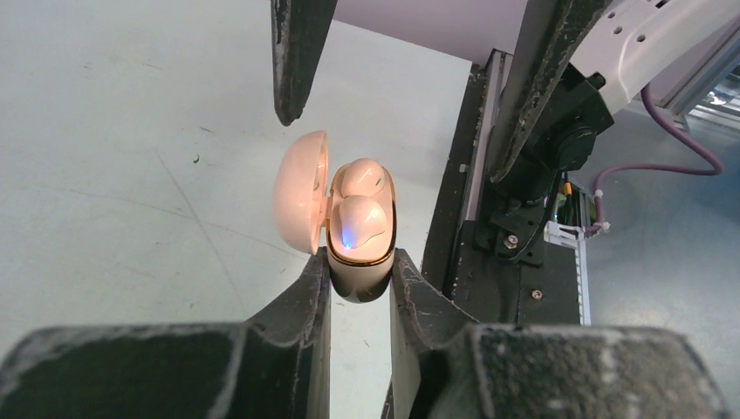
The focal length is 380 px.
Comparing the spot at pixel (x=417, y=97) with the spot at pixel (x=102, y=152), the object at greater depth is the spot at pixel (x=417, y=97).
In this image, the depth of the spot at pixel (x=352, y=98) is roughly 49.0 cm.
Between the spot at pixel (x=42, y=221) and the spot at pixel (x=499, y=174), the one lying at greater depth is the spot at pixel (x=42, y=221).
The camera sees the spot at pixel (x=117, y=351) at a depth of 3.3 cm.
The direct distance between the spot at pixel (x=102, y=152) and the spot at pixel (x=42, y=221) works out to 8.8 cm.
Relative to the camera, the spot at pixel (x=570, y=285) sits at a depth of 35.7 cm.
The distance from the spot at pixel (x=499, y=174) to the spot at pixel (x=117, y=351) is 11.2 cm.
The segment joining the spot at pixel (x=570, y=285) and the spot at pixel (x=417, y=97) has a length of 30.5 cm.
